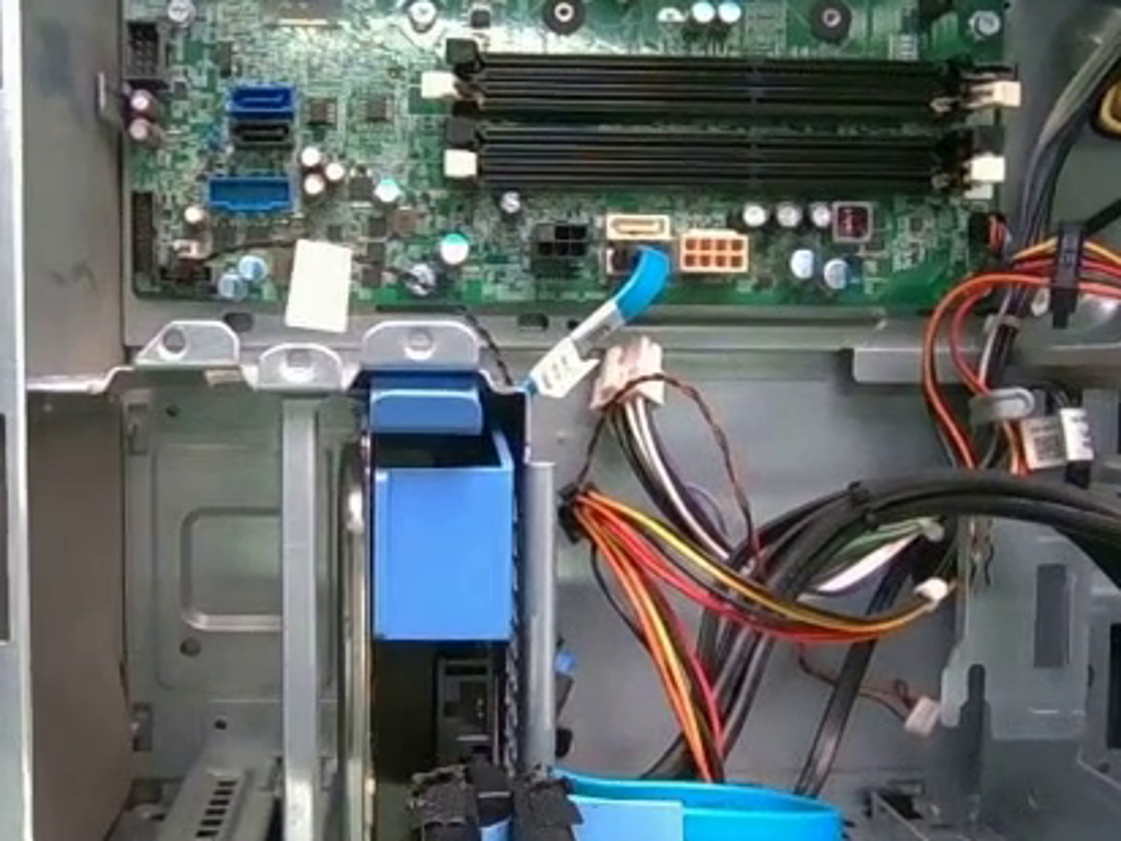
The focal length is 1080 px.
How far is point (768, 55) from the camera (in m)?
0.305
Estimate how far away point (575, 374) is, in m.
0.252
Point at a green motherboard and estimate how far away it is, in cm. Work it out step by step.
Pixel: (493, 20)
Edges: (126, 29), (1002, 29)
Span in pixels = 1002 − 126 = 876 px
Physical span ≈ 24.8 cm
Depth = focal length × physical span / span in pixels = 1080 × 24.8 / 876 = 30.6 cm
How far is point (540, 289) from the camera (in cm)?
30.7
